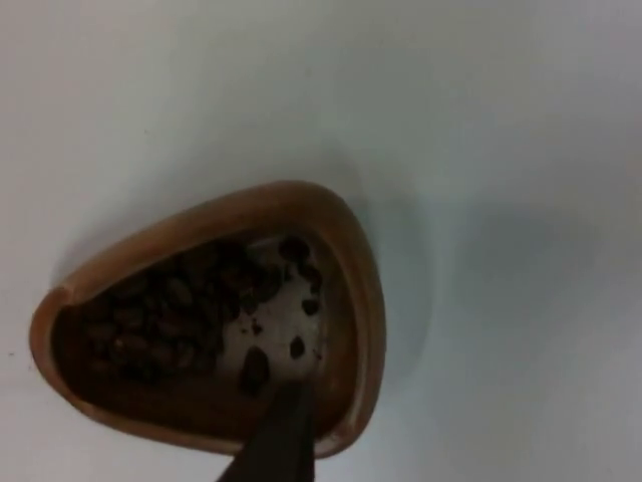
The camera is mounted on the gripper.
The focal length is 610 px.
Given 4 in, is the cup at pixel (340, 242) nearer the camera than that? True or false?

false

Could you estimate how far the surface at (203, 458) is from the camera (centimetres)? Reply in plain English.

The surface at (203, 458) is at a depth of 19.4 cm.

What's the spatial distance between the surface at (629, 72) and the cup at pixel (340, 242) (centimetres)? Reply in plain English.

The estimated distance from the cup at pixel (340, 242) to the surface at (629, 72) is 9.8 cm.

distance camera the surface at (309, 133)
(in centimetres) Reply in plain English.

The estimated depth of the surface at (309, 133) from the camera is 17.8 cm.

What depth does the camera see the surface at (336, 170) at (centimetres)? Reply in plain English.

From the lens, the surface at (336, 170) is about 18.0 cm away.

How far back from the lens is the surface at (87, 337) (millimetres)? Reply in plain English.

Measured from the camera, the surface at (87, 337) is 175 mm away.

